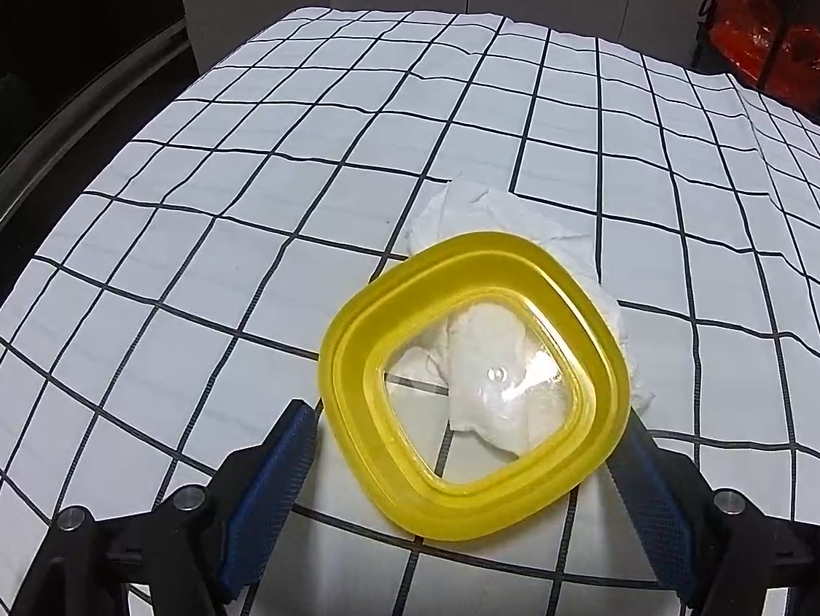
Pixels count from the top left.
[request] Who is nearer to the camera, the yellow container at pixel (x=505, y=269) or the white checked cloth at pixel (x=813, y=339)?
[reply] the yellow container
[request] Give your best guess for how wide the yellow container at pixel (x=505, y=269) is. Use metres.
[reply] around 0.076 m
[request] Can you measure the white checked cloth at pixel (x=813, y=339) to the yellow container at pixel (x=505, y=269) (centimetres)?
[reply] around 14.8 cm
